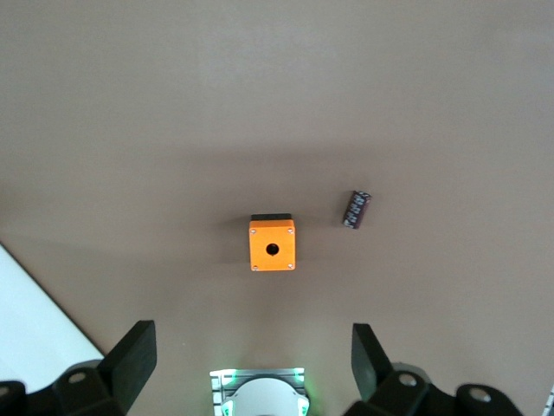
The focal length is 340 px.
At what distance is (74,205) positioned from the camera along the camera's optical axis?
0.569 m

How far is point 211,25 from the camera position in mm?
485

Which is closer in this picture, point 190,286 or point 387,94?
point 387,94

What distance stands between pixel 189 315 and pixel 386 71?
55.9cm

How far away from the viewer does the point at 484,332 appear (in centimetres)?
69.4

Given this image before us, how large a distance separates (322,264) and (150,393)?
472 millimetres

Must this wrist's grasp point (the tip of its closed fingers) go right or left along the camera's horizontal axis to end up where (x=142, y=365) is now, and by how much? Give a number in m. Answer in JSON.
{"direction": "left", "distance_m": 0.045}

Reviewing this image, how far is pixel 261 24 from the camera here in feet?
1.597

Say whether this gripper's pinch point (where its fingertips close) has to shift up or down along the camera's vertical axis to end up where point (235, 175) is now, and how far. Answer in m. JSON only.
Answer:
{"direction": "up", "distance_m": 0.116}

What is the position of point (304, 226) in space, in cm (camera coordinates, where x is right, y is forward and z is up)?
(4.5, 59.8, -3.1)

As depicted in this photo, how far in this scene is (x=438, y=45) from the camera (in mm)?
504

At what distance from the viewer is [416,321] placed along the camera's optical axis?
26.69 inches

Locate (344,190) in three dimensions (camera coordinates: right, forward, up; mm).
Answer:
(113, 578, 33)

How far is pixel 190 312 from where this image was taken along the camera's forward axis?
2.132ft

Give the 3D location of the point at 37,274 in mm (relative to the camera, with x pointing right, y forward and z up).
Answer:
(-444, 610, -119)

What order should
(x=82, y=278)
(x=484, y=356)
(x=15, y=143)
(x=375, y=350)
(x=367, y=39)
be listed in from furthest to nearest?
(x=484, y=356) → (x=82, y=278) → (x=15, y=143) → (x=367, y=39) → (x=375, y=350)

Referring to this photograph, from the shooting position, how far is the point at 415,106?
533 millimetres

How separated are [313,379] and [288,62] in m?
0.628

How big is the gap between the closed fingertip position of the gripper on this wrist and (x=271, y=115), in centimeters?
42.2

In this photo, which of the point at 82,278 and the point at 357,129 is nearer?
the point at 357,129

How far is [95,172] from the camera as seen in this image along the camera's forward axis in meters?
0.550

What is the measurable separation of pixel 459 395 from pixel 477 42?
568mm

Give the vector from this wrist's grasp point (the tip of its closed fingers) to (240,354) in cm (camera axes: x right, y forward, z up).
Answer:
(-7.0, 52.5, -23.9)

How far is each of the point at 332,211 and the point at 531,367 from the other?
0.593 m

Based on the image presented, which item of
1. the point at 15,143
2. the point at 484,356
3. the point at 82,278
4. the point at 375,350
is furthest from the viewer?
the point at 484,356

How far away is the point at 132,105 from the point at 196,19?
16.1cm

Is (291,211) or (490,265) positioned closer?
(291,211)
